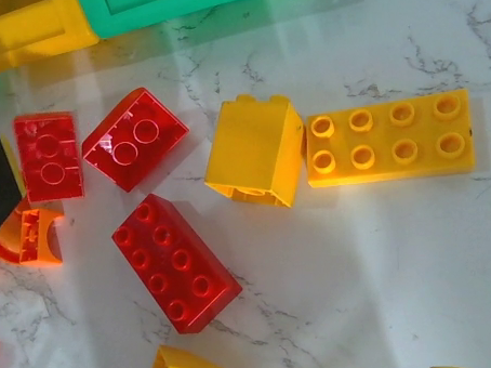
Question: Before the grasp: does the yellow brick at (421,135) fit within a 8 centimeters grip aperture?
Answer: yes

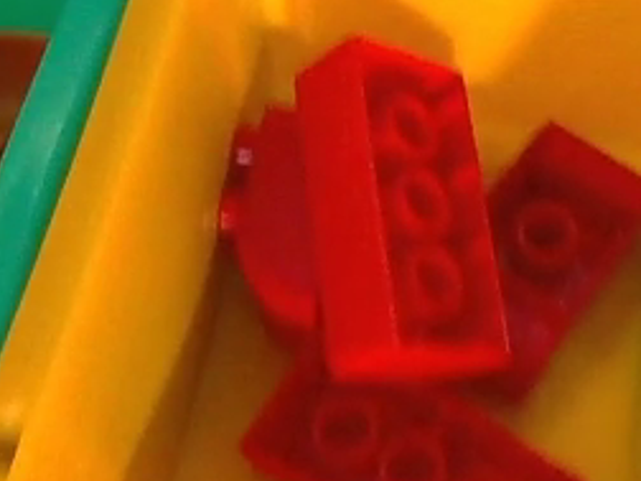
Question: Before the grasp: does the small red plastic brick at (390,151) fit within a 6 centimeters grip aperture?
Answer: yes

